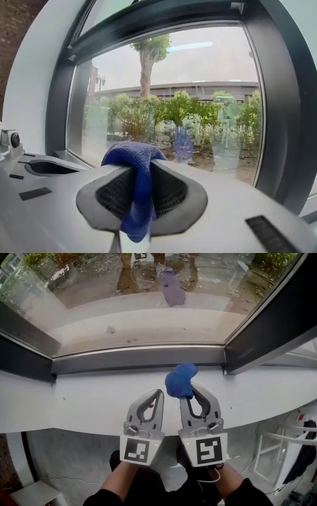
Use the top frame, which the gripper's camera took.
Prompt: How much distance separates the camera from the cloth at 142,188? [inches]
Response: 3.8

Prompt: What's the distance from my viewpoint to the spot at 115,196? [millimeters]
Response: 71

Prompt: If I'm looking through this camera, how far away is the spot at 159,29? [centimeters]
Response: 26.5

